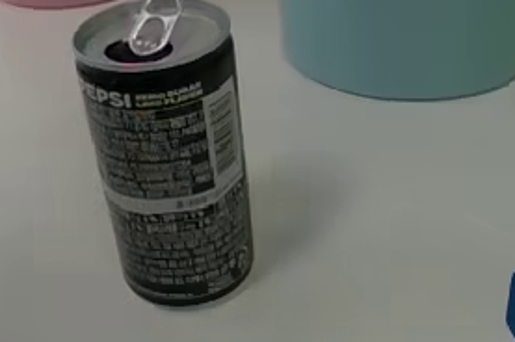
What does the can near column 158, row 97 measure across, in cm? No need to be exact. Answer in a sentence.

The true width of the can near column 158, row 97 is 5cm.

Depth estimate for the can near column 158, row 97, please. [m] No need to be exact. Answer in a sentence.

The z-distance from the camera to the can near column 158, row 97 is 0.23m.

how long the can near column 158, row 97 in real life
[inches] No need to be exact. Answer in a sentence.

Lengthwise, the can near column 158, row 97 comes in at around 4in.

